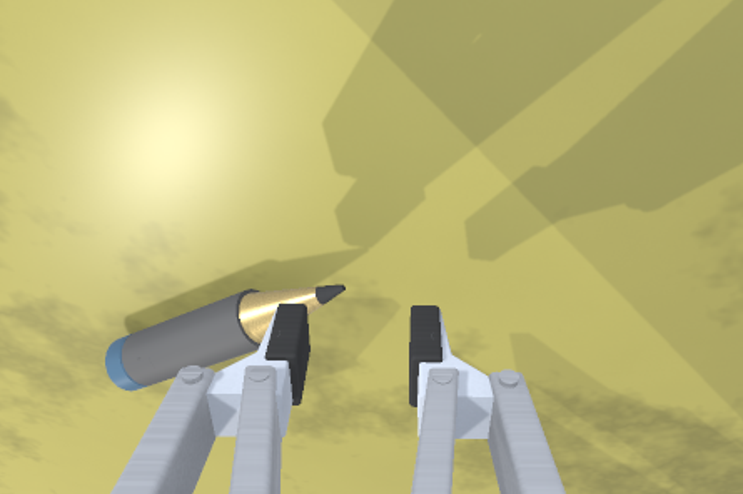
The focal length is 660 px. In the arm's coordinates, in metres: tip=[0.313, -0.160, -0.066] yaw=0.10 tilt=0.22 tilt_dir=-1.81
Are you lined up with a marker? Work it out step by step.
Marker: at (204, 336)
Spot straight below the gripper: (369, 269)
Error right in the image ≈ -0.047 m
Error up in the image ≈ -0.016 m
Image right, in the arm's axes = (cos(yaw), sin(yaw)) = (cos(0.10), sin(0.10)) = (0.995, 0.100)
Image up, in the arm's axes = (-sin(yaw), cos(yaw)) = (-0.100, 0.995)
Move = error right × image right + error up × image up = -0.047 × (0.995, 0.100) + (-0.016) × (-0.100, 0.995) = (-0.045, -0.021) m
Target = tip + move = (0.313, -0.160) + (-0.045, -0.021) = (0.268, -0.181) m
Length of the move = √((-0.045)² + (-0.021)²) = 0.050 m
Lined up (within 0.02 m)? 0.050 ≥ 0.02, so no
